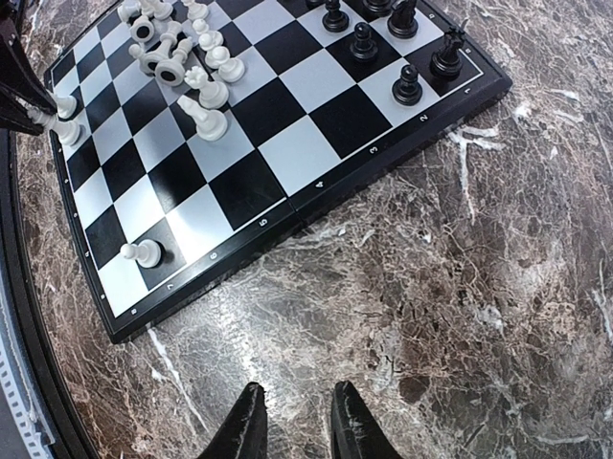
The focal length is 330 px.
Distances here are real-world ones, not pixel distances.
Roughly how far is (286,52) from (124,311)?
0.181 m

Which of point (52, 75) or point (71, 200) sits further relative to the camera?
point (52, 75)

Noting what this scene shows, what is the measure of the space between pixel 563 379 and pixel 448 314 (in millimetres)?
87

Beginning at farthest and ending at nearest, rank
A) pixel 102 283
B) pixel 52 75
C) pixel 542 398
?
pixel 52 75 → pixel 102 283 → pixel 542 398

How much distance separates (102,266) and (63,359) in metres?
0.105

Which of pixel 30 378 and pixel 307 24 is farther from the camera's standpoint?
pixel 30 378

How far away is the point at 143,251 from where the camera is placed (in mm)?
163

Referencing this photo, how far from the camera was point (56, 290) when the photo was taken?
0.211 m

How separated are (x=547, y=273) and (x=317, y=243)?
0.129 meters

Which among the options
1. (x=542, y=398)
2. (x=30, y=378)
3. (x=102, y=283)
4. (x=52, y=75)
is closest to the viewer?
(x=542, y=398)

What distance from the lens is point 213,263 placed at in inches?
6.50

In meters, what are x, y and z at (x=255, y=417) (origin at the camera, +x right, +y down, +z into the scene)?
(-0.011, 0.047, 0.073)

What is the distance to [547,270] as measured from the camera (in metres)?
0.141

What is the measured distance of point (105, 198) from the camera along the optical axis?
188 millimetres

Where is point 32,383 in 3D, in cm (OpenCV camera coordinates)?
(-24.1, 13.9, 20.7)

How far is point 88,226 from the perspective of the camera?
0.189m

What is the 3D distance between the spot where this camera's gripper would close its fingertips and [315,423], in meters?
0.085

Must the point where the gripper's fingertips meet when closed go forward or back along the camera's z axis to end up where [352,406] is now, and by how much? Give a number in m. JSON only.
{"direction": "back", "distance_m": 0.018}

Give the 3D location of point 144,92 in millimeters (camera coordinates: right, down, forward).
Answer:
(-104, -94, 192)

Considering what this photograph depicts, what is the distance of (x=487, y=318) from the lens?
0.481 ft

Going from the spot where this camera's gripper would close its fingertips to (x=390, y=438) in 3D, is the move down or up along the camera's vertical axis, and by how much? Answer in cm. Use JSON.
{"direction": "down", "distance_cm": 6.1}

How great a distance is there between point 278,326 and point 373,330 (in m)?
0.050

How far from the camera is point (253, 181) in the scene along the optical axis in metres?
0.166

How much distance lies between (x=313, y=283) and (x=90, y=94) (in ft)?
0.725

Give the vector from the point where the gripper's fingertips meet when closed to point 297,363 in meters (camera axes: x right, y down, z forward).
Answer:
(-0.001, 0.019, 0.072)

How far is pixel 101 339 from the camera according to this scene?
0.640ft
